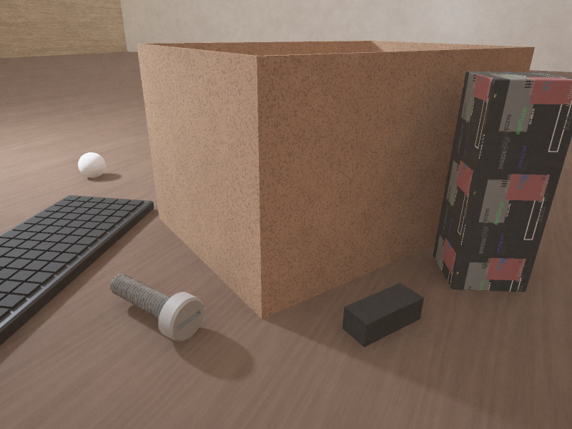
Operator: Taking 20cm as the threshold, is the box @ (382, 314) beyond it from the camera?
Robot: Yep.
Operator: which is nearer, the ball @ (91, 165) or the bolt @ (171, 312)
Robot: bolt
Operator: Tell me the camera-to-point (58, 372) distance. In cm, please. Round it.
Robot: 31
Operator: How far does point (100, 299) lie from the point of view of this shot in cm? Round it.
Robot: 39
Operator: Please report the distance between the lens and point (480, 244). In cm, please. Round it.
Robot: 39
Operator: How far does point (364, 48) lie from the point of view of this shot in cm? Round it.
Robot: 66
